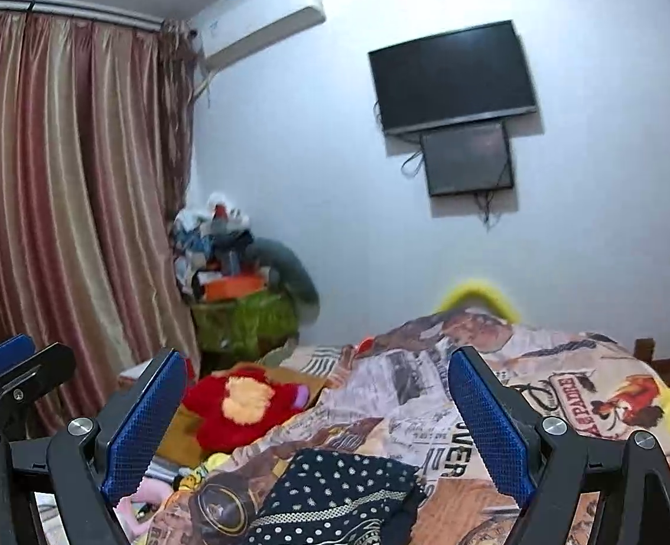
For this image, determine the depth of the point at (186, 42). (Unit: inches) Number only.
77.1
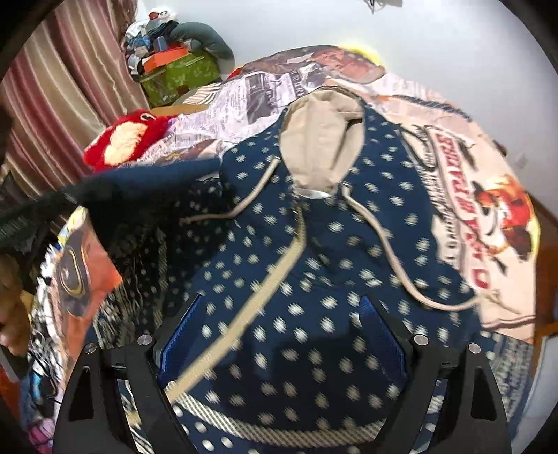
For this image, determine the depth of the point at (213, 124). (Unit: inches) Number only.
15.8
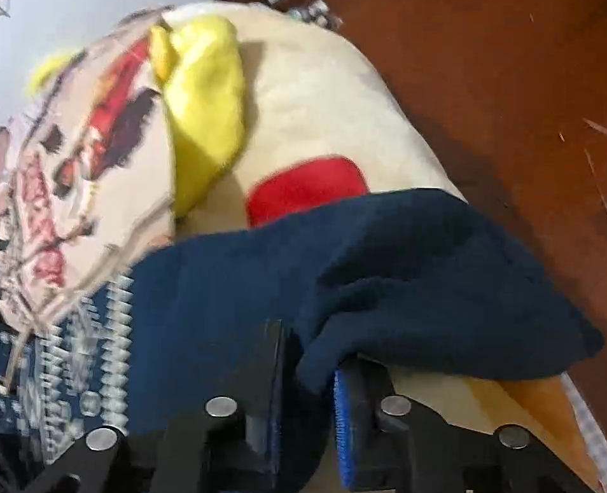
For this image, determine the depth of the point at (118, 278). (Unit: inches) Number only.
6.8
